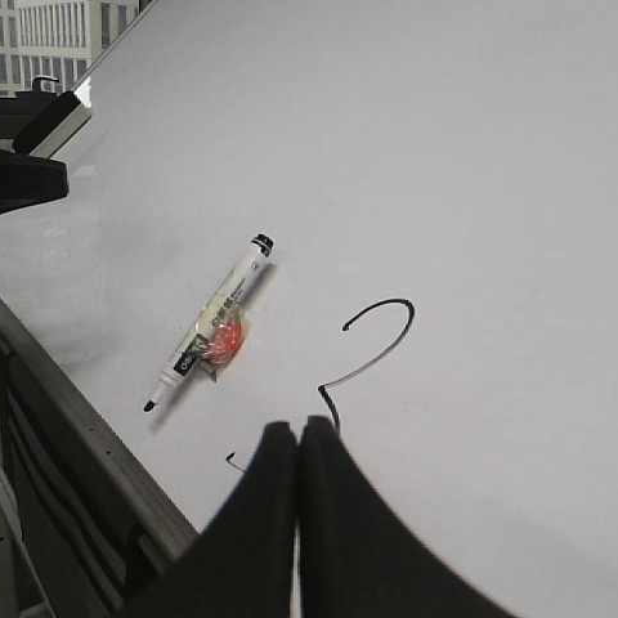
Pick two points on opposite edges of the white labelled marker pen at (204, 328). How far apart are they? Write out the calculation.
Real span ≈ 13.8 cm
Opposite edges: (146, 411), (270, 238)
Span in the image = sqrt((270 - 146)^2 + (411 - 238)^2) = 213 px
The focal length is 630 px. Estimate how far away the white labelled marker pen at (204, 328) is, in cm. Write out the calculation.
Distance from the camera = focal length * real span / span in the image = 630 * 13.8 / 213 = 40.8 cm
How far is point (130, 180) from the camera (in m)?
0.656
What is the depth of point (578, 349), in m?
0.283
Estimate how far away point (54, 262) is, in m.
0.651
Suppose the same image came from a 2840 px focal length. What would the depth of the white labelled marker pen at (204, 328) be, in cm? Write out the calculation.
Distance from the camera = focal length * real span / span in the image = 2840 * 13.8 / 213 = 184.0 cm
